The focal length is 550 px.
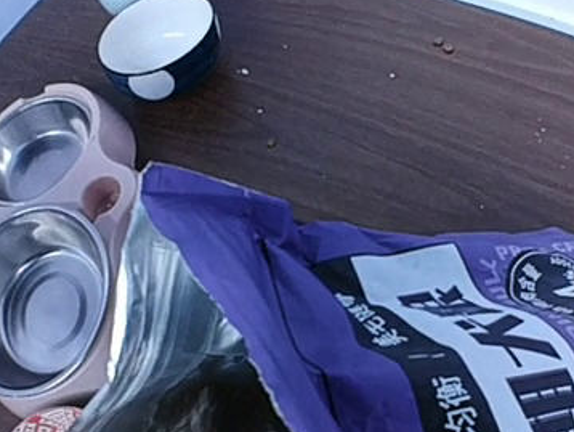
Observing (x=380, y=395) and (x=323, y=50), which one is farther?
(x=323, y=50)

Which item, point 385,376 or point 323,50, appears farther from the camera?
point 323,50

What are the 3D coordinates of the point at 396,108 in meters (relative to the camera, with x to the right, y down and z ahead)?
(0.093, -0.094, 0.461)

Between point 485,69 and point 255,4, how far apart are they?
25.3 cm

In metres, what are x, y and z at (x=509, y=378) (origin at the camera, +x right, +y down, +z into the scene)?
(0.063, 0.046, 0.142)

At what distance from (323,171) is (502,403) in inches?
12.53

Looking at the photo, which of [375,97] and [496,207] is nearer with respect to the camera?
[496,207]

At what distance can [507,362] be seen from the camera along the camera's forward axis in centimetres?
14.6

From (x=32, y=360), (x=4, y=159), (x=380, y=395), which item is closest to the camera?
(x=380, y=395)

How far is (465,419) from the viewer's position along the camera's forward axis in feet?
0.42

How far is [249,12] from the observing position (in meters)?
0.56

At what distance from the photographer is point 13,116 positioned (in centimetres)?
46.7

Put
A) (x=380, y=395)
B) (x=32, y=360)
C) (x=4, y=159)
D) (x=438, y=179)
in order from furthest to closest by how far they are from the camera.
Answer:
(x=4, y=159) → (x=438, y=179) → (x=32, y=360) → (x=380, y=395)

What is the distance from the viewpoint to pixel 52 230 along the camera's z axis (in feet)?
1.28

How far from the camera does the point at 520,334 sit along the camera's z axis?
0.16 metres

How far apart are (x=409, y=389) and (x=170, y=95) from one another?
401 mm

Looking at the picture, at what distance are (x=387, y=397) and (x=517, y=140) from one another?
0.36 metres

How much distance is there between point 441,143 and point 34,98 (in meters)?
0.37

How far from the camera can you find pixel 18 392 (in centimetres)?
32.4

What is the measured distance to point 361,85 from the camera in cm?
48.0

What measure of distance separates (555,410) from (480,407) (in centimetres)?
2.8

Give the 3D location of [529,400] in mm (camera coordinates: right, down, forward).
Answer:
(69, 52, 138)

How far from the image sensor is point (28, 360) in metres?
0.37
